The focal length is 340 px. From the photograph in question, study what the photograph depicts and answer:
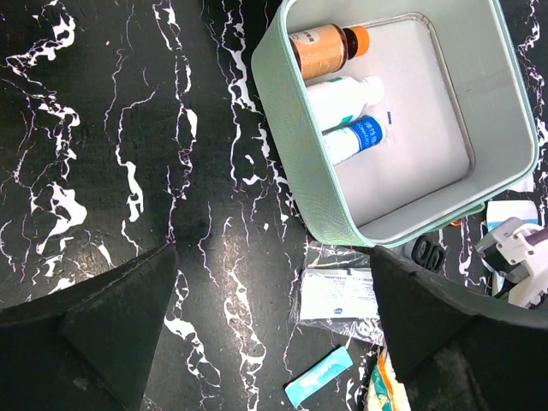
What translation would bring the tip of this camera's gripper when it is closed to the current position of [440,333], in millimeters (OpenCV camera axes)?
(45, 13, -63)

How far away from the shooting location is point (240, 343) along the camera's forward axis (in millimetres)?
317

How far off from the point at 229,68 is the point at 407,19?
0.749 ft

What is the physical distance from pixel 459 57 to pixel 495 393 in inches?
16.58

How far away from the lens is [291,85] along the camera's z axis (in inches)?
10.54

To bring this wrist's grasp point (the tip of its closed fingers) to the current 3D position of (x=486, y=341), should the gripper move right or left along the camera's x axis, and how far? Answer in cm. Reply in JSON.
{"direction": "right", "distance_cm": 4.5}

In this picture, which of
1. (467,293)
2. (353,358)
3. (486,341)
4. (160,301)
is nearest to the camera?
(486,341)

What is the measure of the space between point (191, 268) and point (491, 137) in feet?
1.199

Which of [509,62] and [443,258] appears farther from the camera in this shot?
[443,258]

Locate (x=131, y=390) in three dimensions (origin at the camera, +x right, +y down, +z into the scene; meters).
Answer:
(-0.045, 0.057, 0.104)

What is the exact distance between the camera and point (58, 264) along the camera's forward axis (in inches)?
10.63

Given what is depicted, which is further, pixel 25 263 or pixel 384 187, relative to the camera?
pixel 384 187

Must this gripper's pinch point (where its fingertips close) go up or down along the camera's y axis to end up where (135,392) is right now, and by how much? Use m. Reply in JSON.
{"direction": "down", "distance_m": 0.041}

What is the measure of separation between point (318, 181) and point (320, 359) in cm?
19.0

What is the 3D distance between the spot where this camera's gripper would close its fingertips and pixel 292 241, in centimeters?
19.2

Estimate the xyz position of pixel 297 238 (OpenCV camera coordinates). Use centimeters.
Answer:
(2.3, 3.0, 34.2)

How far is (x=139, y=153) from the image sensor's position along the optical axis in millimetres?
295

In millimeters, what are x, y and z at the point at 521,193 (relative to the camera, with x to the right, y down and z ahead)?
(339, -20, 454)

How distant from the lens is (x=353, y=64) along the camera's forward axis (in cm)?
36.3

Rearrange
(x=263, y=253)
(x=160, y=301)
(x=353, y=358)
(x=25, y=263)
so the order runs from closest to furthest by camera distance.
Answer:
(x=160, y=301), (x=25, y=263), (x=263, y=253), (x=353, y=358)

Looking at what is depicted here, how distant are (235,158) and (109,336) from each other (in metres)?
0.248

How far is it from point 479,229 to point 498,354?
0.426 meters

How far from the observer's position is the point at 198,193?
0.311 meters

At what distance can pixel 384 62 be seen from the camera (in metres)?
0.378

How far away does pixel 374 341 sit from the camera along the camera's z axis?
1.179ft

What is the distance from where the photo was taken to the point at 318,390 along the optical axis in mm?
342

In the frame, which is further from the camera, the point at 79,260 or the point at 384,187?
the point at 384,187
